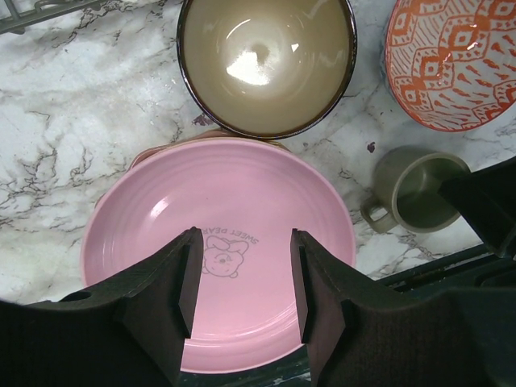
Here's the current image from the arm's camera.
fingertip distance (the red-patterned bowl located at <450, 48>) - 23.7 cm
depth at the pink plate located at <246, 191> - 23.2 cm
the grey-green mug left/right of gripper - right
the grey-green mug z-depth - 27.8 cm
